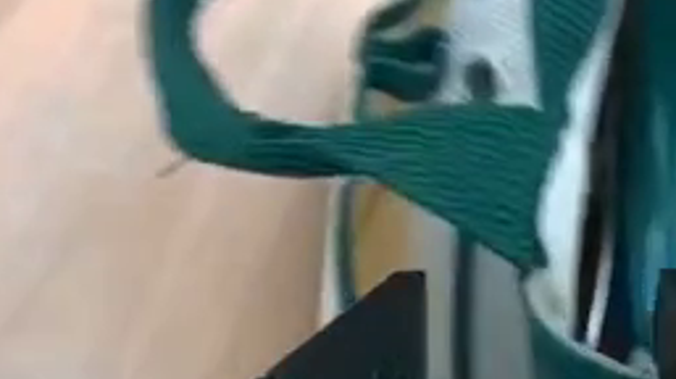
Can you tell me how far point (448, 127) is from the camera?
11.2 cm

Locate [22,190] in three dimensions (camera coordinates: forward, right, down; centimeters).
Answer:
(22.9, -7.9, 0.0)

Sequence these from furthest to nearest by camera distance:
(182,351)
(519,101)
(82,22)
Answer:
(82,22) → (182,351) → (519,101)

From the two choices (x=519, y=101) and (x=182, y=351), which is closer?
(x=519, y=101)

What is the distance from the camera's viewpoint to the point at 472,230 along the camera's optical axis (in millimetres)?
108

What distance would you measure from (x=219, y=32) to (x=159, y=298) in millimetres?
87

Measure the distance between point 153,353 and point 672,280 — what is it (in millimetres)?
155

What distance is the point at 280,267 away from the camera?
246 mm

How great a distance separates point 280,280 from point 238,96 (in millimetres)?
59

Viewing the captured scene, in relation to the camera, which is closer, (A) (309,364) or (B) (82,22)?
(A) (309,364)

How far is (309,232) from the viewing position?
0.254 meters

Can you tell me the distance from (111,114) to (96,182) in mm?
21

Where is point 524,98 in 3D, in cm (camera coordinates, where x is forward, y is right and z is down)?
(11.4, 2.6, -1.2)

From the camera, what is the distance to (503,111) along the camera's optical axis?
0.113 m

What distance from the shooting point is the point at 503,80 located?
0.117 m

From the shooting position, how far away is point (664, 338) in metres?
0.098

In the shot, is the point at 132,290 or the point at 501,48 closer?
the point at 501,48

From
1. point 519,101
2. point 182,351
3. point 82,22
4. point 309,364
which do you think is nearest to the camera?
point 309,364

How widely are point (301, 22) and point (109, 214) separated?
93 mm

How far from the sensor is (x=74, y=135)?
9.46 inches

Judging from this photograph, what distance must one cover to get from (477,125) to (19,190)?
6.01 inches

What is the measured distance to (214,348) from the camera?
0.755 ft

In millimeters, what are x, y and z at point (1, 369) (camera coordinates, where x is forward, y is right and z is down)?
(210, -77, 41)
